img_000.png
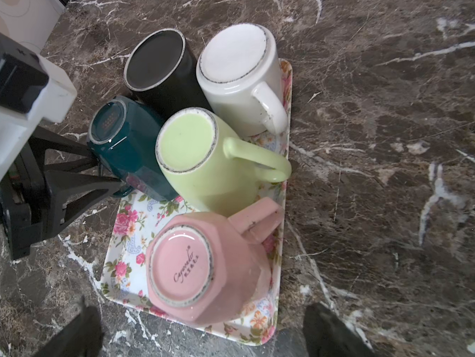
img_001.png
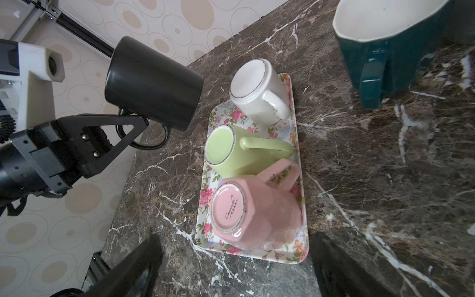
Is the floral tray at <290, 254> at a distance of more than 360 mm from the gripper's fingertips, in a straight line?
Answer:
no
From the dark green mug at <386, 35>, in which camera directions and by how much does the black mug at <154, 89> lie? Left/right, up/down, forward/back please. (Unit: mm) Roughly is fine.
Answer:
left: 218, down: 23, forward: 55
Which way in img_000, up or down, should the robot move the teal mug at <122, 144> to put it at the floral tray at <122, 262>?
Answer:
down
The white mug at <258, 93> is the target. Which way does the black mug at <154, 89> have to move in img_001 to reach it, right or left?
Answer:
right
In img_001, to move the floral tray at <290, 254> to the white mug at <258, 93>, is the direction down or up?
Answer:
up
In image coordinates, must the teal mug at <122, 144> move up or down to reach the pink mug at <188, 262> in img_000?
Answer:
down
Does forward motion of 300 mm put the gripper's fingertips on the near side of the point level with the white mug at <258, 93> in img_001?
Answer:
no
